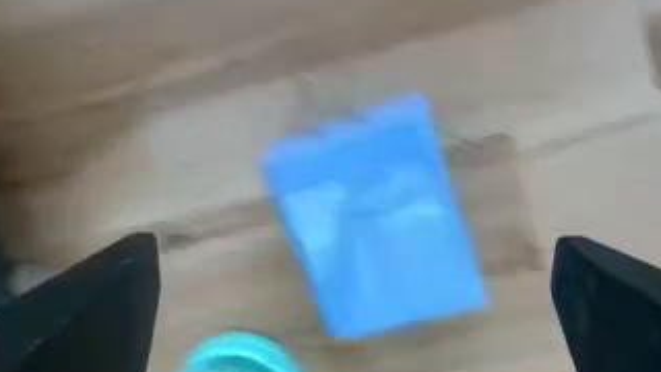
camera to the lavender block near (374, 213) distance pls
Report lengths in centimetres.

17.7 cm.

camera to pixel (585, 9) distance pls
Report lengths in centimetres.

17.9 cm.

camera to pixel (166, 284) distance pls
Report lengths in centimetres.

22.1 cm.

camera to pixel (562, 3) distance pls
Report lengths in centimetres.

17.9 cm.

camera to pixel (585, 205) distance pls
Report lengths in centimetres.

19.6 cm.

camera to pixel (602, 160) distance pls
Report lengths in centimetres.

19.1 cm.

